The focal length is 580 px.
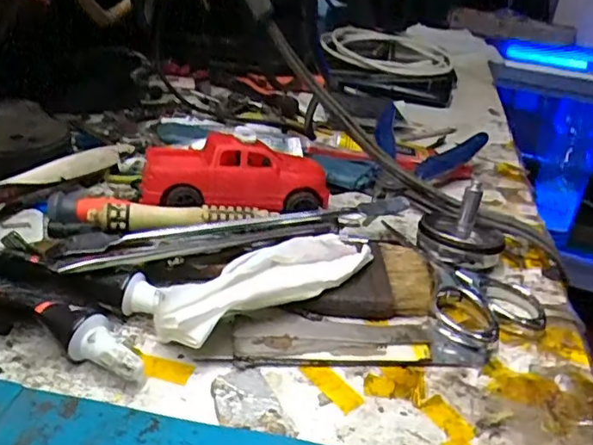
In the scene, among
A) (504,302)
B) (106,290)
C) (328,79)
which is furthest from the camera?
(328,79)

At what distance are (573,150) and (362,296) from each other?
0.953 metres

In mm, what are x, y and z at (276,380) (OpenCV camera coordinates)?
(-7, 56, 204)

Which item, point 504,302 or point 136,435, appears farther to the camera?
point 504,302

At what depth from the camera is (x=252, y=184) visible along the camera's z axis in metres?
0.290

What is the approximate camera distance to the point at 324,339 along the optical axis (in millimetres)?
217

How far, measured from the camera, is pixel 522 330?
235 millimetres

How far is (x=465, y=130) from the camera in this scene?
491 mm

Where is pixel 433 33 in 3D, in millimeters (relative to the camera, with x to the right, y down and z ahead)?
(210, -290, 886)

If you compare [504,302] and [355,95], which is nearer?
[504,302]

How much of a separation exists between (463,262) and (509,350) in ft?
0.169

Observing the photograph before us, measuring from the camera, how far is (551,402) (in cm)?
19.9

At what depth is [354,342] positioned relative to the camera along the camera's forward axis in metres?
0.217

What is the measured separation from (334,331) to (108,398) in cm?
8.4

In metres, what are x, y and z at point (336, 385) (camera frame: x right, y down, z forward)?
(0.014, 0.057, 0.203)

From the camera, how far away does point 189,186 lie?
27.9 cm

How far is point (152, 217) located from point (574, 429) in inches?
7.35

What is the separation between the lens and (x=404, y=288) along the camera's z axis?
240 mm

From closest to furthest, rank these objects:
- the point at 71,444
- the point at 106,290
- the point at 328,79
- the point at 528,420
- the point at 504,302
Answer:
the point at 71,444 < the point at 528,420 < the point at 106,290 < the point at 504,302 < the point at 328,79

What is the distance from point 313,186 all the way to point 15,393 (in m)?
0.165

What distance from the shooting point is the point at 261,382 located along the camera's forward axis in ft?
0.666

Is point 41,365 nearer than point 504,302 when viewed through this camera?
Yes

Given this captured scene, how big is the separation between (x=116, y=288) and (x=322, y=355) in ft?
0.269
